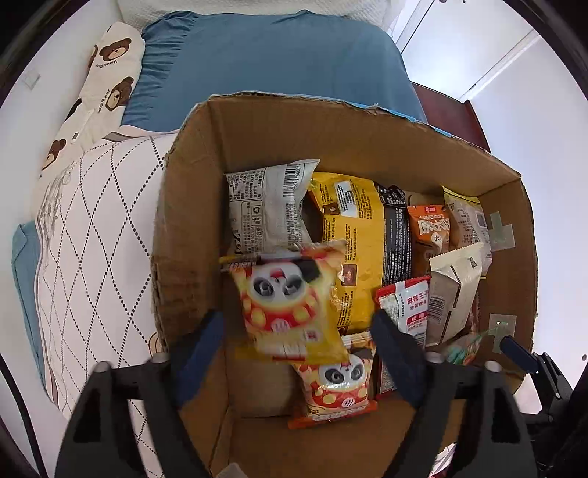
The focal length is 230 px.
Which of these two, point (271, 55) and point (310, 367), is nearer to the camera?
point (310, 367)

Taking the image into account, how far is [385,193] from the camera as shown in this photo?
19.2cm

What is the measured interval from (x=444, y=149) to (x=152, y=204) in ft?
0.854

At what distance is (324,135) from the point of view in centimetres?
13.6

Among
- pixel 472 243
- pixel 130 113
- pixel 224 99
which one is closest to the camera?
pixel 224 99

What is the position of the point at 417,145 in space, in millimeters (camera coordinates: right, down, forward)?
(93, -78, 139)

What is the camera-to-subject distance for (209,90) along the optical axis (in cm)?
59.6

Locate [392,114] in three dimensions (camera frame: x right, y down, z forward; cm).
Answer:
(6.1, -8.3, 11.3)

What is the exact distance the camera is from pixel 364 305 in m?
0.170

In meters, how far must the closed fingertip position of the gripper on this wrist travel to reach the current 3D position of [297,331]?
0.024

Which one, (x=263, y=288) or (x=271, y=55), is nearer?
(x=263, y=288)

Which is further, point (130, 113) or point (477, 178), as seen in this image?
point (130, 113)

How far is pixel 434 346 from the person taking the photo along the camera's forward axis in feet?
0.598

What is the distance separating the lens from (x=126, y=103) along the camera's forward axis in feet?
1.788

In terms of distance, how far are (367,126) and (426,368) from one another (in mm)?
137

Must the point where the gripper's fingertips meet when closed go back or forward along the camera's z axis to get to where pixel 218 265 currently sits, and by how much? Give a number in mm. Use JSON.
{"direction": "forward", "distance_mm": 35}

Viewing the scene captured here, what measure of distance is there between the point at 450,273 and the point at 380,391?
13.5cm

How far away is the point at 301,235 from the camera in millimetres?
161

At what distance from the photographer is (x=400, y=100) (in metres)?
0.637

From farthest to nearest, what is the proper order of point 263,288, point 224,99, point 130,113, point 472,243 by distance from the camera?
point 130,113 > point 472,243 > point 263,288 > point 224,99

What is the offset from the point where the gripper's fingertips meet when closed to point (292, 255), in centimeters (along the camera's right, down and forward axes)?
(-0.1, -3.0, 2.1)

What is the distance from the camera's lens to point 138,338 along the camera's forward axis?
0.584ft

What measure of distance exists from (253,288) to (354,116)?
127mm

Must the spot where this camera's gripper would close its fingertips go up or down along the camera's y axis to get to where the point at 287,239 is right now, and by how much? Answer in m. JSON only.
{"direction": "up", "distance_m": 0.041}

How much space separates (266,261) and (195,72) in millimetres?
877

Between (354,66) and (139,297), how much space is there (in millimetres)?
958

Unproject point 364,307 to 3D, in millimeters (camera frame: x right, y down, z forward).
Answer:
(55, 47, 170)
